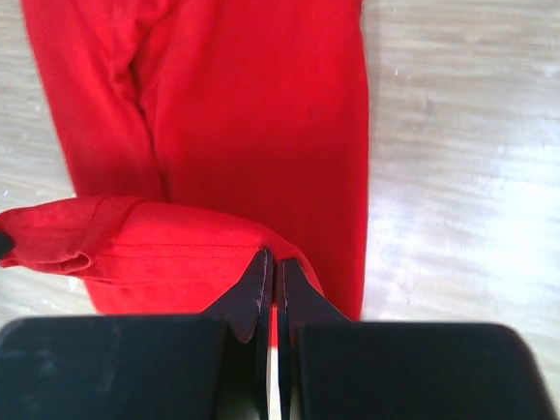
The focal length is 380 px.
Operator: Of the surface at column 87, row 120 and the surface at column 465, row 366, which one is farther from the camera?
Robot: The surface at column 87, row 120 is more distant.
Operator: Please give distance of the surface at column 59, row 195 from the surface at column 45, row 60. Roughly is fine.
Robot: It comes to 0.11 m.
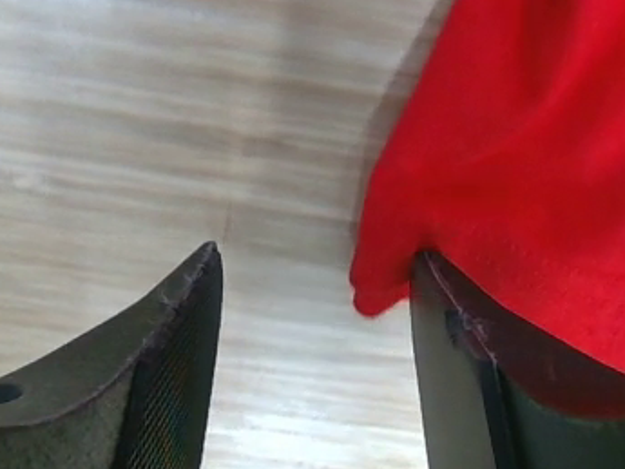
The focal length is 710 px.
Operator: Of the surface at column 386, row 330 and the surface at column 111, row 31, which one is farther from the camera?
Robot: The surface at column 386, row 330 is more distant.
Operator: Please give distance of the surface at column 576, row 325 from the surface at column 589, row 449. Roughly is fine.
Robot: It comes to 0.10 m.
